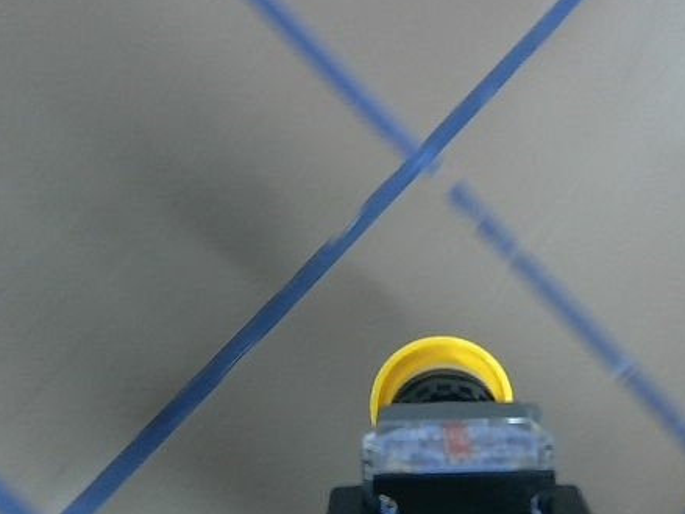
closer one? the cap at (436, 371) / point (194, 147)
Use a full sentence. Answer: Looking at the cap at (436, 371) and point (194, 147), the camera sits closer to the cap at (436, 371).
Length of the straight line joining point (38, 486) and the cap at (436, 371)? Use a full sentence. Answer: As the crow flies, point (38, 486) to the cap at (436, 371) is 0.202 metres.
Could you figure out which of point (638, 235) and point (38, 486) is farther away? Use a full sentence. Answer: Checking point (638, 235) against point (38, 486), the farther from the camera turns out to be point (638, 235).
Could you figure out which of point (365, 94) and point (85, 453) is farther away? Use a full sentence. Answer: Between point (85, 453) and point (365, 94), the one that lies farther from the camera is point (365, 94).
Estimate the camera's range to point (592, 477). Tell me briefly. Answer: The distance between the lens and point (592, 477) is 0.362 metres.
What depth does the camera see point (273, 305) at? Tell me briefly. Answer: Measured from the camera, point (273, 305) is 0.347 metres away.
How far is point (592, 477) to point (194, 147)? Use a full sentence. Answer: The vector from point (592, 477) to point (194, 147) has a length of 0.259 metres.
